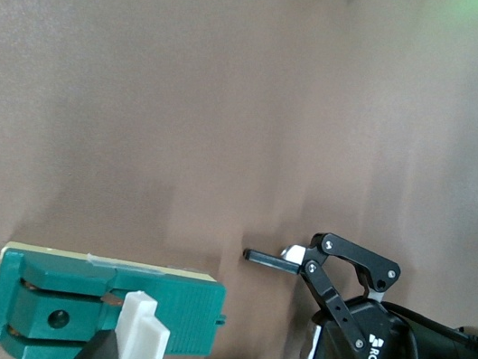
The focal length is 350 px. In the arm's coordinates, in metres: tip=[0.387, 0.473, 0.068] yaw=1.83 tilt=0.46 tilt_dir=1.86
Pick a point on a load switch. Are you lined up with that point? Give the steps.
Load switch: at (90, 300)
Spot straight below the gripper: (192, 302)
Offset right in the image ≈ -0.055 m
Offset up in the image ≈ 0.017 m
Image right, in the arm's axes = (cos(yaw), sin(yaw)) = (cos(1.83), sin(1.83)) = (-0.256, 0.967)
Image up, in the arm's axes = (-sin(yaw), cos(yaw)) = (-0.967, -0.256)
Move = offset right × image right + offset up × image up = -0.055 × (-0.256, 0.967) + 0.017 × (-0.967, -0.256) = (-0.002, -0.058) m
Target = tip + move = (0.387, 0.473) + (-0.002, -0.058) = (0.385, 0.415) m
Distance to move = √((-0.002)² + (-0.058)²) = 0.058 m
Lined up (within 0.02 m)? 0.058 ≥ 0.02, so no
